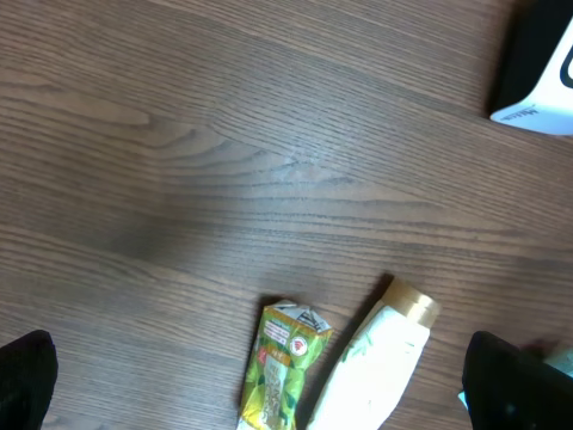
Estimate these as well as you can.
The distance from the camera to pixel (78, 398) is thirty-three centimetres.
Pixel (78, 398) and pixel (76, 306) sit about nine centimetres from each other.
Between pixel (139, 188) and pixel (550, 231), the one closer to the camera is pixel (139, 188).
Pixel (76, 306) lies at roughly thirty-two centimetres from the camera.
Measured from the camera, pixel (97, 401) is thirty-four centimetres away.
